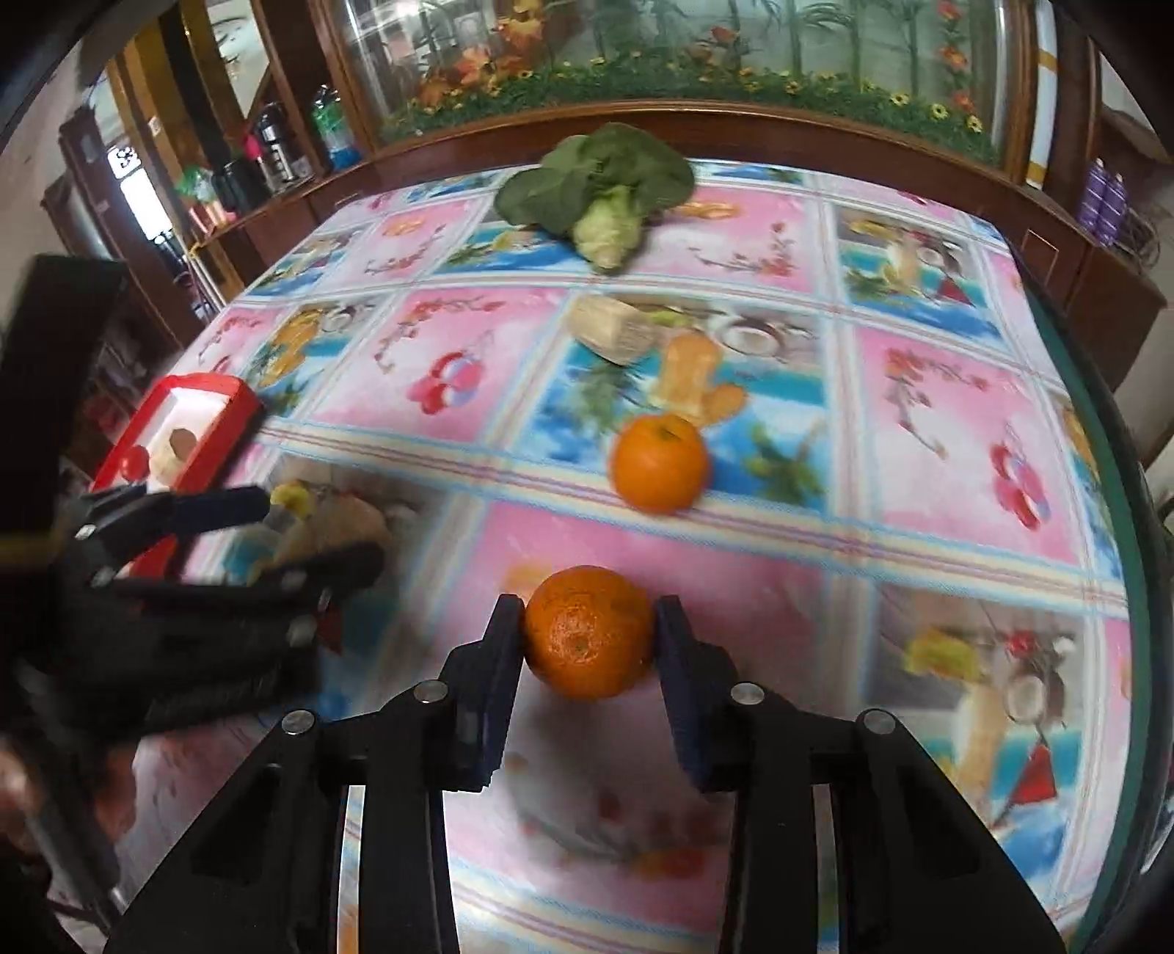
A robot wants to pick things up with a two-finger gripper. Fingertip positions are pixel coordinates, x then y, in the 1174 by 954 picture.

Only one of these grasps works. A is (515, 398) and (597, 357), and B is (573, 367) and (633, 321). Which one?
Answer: B

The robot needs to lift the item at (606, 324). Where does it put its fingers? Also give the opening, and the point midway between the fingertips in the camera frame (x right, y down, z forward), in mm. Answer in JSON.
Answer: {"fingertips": [[554, 316], [671, 371]], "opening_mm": 74, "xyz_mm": [11, -70, 204]}

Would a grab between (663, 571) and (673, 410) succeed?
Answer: Yes

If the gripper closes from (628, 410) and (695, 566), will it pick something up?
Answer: Yes

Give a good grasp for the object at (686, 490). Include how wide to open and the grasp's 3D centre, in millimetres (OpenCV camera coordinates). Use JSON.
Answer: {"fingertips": [[580, 483], [736, 479]], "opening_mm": 55, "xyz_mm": [26, -3, 156]}

